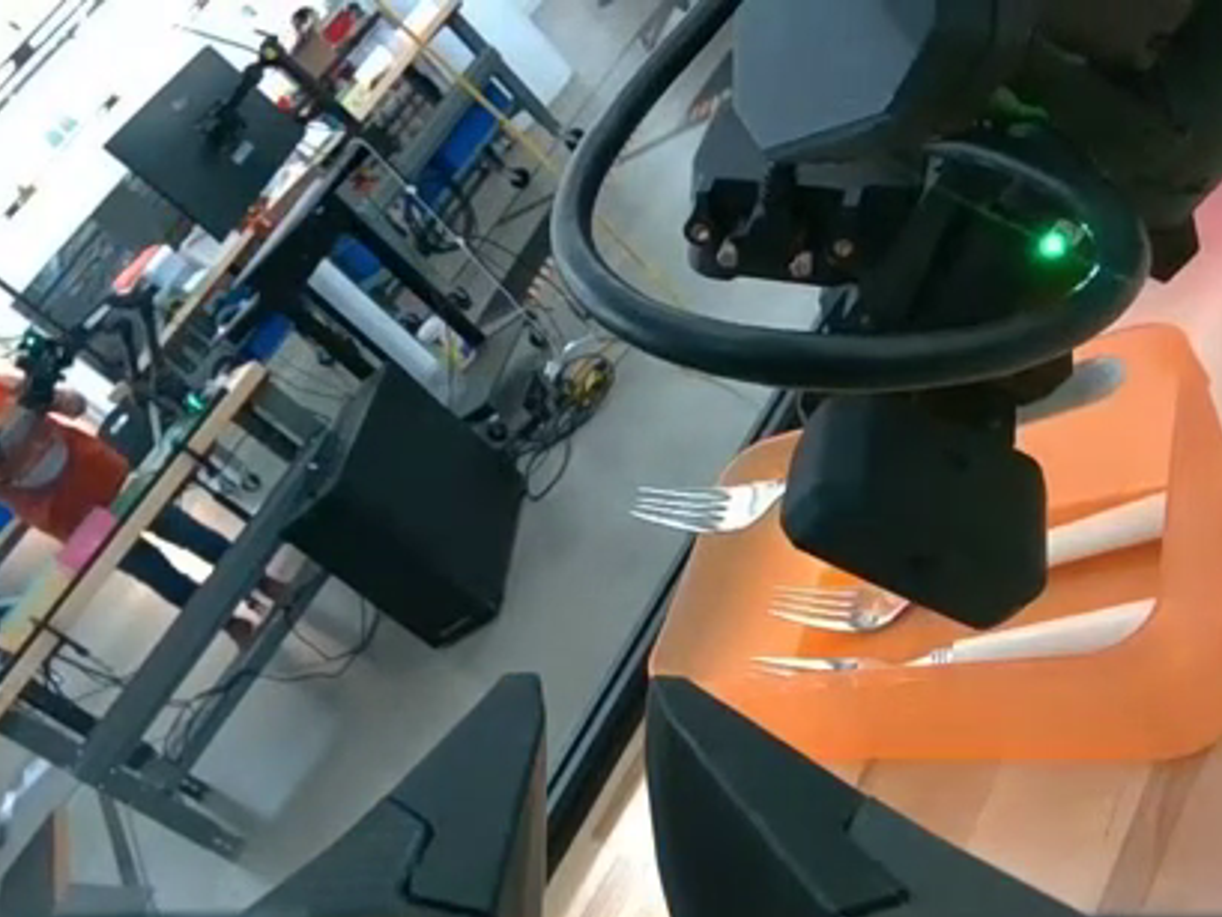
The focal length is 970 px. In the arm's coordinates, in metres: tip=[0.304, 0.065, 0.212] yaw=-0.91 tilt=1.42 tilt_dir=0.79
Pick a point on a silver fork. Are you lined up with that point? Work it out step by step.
Silver fork: pixel (709, 512)
Where the gripper would land if it went straight down: below the picture
Gap right in the picture: about -0.035 m
Gap up in the picture: about 0.294 m
Picture right, in the arm's axes = (cos(yaw), sin(yaw)) = (cos(-0.91), sin(-0.91)) = (0.614, -0.790)
Picture up, in the arm's axes = (-sin(yaw), cos(yaw)) = (0.790, 0.614)
Move = gap right * picture right + gap up * picture up = -0.035 * (0.614, -0.790) + 0.294 * (0.790, 0.614) = (0.211, 0.208) m
New position = tip + move = (0.304, 0.065) + (0.211, 0.208) = (0.515, 0.273) m
Length of the move = sqrt(0.211^2 + 0.208^2) = 0.296 m
Lined up (within 0.02 m)? 0.296 >= 0.02, so no
